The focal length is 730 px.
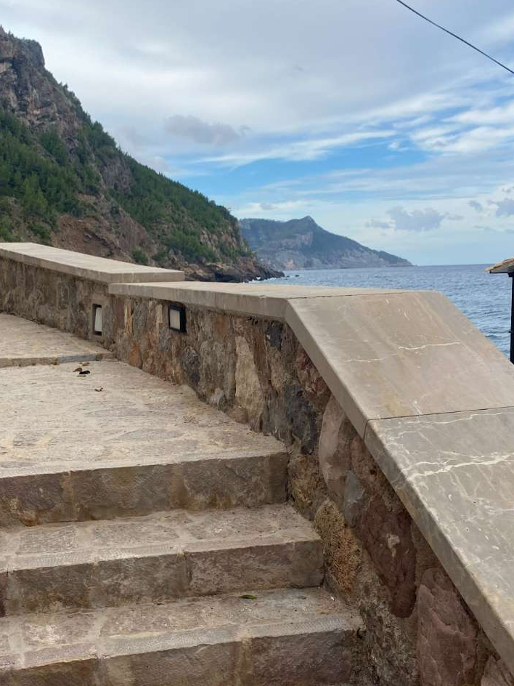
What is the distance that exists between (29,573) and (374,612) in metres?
1.01

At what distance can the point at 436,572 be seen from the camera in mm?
1809

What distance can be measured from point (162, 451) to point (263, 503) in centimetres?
42

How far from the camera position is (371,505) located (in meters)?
2.09

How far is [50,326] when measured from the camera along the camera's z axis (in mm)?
6046

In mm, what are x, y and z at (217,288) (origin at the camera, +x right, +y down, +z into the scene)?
(-181, -243, 3339)

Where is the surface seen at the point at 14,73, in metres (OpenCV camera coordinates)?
(-22.78, -25.23, 69.23)

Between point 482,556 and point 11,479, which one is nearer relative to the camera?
point 482,556

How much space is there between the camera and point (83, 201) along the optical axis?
207ft

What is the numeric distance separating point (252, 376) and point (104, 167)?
251 feet

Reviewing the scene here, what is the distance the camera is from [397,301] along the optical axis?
8.26 feet

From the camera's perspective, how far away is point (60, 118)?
74.5 metres

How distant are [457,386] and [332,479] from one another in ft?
1.56

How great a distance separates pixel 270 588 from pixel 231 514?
12.5 inches

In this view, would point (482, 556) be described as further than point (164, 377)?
No

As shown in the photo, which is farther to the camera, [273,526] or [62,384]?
[62,384]

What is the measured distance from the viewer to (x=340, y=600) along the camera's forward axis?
2.24m

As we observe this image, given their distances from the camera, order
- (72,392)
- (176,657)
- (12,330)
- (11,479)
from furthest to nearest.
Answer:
(12,330) > (72,392) > (11,479) > (176,657)

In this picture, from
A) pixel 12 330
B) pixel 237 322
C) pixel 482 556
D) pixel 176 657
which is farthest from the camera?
pixel 12 330

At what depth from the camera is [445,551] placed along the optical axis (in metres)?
1.69

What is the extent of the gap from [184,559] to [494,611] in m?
1.00

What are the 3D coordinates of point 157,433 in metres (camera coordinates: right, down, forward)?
(-0.40, 0.37, 2.93)

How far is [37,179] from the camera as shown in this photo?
2242 inches
